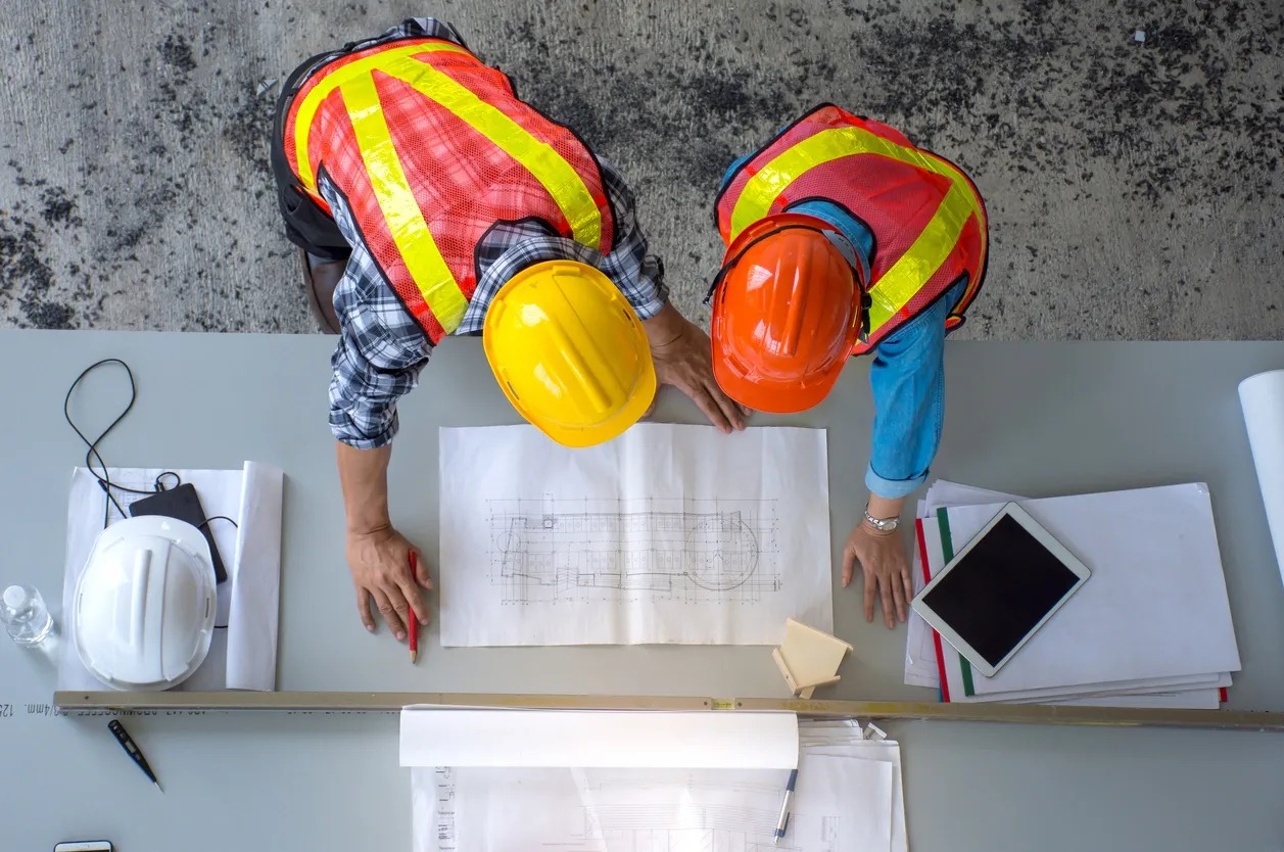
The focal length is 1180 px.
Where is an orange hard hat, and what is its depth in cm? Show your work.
Location: (785, 314)
Edge pixels: (767, 409), (800, 214)
Size in pixels = sqrt((800 - 767)^2 + (409 - 214)^2) = 198 px
Real size: about 26.2 cm
Depth = focal length * real size / size in pixels = 1180 * 26.2 / 198 = 156.1 cm
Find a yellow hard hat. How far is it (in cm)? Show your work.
Location: (569, 352)
Edge pixels: (518, 273), (620, 433)
Size in pixels = sqrt((620 - 518)^2 + (433 - 273)^2) = 190 px
Real size: about 24.8 cm
Depth = focal length * real size / size in pixels = 1180 * 24.8 / 190 = 154.0 cm
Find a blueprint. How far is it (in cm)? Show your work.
Location: (632, 536)
Edge pixels: (443, 543), (828, 532)
Size in pixels = sqrt((828 - 443)^2 + (543 - 532)^2) = 385 px
Real size: about 63.3 cm
Depth = focal length * real size / size in pixels = 1180 * 63.3 / 385 = 194.0 cm
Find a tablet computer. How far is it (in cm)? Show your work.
Location: (1000, 588)
Edge pixels: (945, 641), (1054, 538)
Size in pixels = sqrt((1054 - 945)^2 + (641 - 538)^2) = 150 px
Real size: about 24.2 cm
Depth = focal length * real size / size in pixels = 1180 * 24.2 / 150 = 190.4 cm
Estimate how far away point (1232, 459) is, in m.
1.998
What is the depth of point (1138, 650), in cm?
189.8
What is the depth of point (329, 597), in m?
1.916
